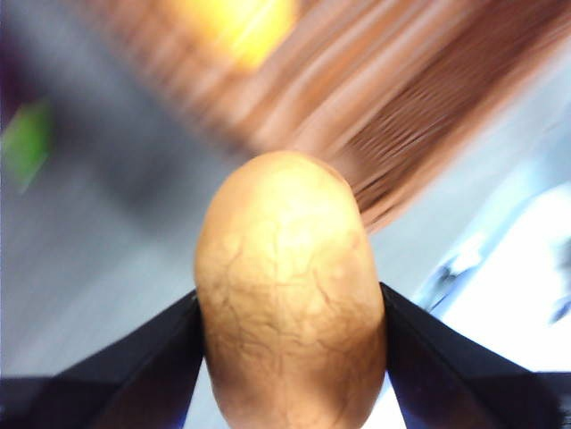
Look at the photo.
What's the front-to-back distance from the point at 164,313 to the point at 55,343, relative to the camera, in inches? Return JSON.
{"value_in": 5.9}

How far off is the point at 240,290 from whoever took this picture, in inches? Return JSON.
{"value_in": 3.8}

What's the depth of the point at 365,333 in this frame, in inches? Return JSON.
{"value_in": 4.0}

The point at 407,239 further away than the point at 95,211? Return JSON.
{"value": true}

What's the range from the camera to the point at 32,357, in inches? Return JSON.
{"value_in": 9.9}

